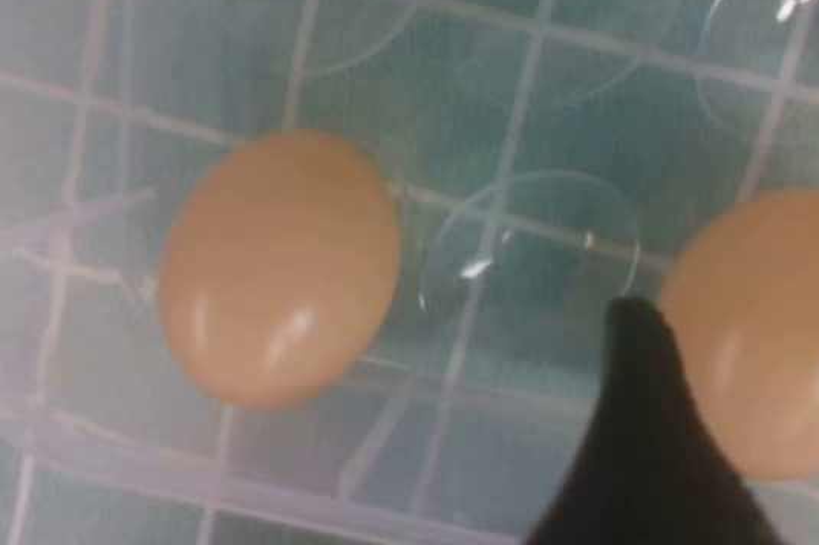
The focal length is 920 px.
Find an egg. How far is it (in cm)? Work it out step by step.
Location: (283, 245)
Edge pixels: (182, 367), (377, 172)
Apparent span = √((377 − 182)² + (367 − 172)²) = 276 px
Real span ≈ 5.1 cm
Depth = focal length × real span / apparent span = 920 × 5.1 / 276 = 17.0 cm
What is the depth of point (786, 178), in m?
0.185
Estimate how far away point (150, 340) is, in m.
0.222
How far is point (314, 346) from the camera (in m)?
0.167
